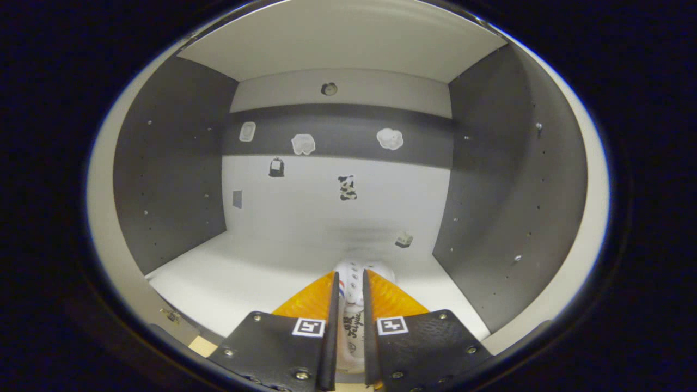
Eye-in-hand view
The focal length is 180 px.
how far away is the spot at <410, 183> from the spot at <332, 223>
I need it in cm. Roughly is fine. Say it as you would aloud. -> sixteen centimetres
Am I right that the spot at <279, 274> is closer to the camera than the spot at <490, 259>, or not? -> no
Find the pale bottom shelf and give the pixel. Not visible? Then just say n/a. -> <228, 277>
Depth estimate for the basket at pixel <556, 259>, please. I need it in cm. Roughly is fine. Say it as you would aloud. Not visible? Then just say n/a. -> n/a
